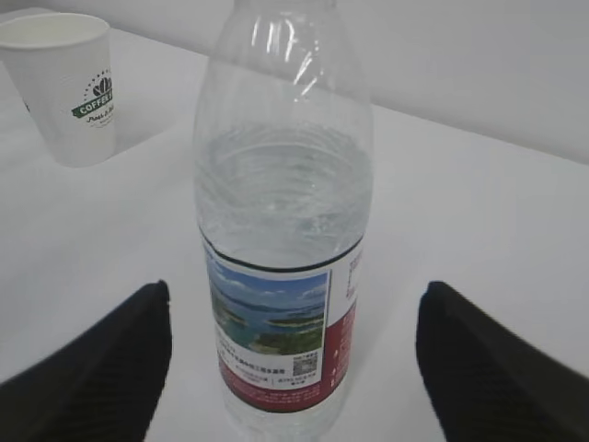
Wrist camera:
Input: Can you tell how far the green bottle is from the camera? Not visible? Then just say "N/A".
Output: N/A
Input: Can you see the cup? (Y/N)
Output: Y
